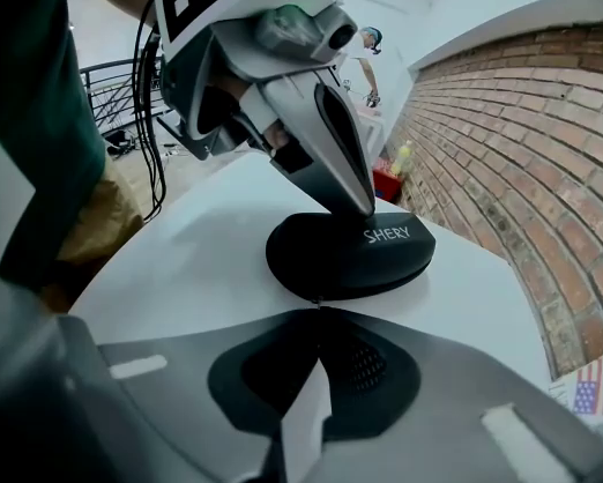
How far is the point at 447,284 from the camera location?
173mm

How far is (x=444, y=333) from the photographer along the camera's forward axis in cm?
13.2

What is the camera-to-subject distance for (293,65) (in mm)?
60

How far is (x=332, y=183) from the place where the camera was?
90 millimetres

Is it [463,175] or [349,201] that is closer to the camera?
[349,201]

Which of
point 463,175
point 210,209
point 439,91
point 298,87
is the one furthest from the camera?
point 439,91

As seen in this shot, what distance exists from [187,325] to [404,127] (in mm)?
1929

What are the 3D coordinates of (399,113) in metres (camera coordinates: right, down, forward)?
(1.162, -1.547, 1.591)

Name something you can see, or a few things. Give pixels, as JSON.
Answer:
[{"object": "black glasses case", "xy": [345, 257]}]

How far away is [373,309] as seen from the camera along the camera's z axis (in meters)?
0.14

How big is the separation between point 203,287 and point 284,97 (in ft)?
0.42

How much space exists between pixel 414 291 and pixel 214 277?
0.613 ft

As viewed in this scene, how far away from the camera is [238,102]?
0.07 m

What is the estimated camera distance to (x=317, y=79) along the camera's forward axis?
76mm

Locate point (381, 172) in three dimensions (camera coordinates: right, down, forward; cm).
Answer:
(50.6, -43.4, 98.0)

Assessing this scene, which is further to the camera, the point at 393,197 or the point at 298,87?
the point at 393,197

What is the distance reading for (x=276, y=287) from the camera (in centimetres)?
13.4

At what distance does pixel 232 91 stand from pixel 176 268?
0.13m
